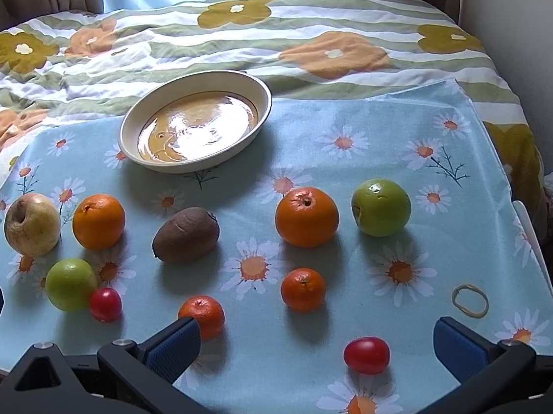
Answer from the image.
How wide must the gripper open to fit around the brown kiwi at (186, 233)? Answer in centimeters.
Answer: Around 4.7 centimeters
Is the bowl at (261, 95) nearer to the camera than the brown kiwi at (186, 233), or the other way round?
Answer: The brown kiwi
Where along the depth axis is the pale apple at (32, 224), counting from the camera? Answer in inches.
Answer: Around 11.8 inches
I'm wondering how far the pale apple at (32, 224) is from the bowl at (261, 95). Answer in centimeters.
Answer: Around 31.9 centimeters
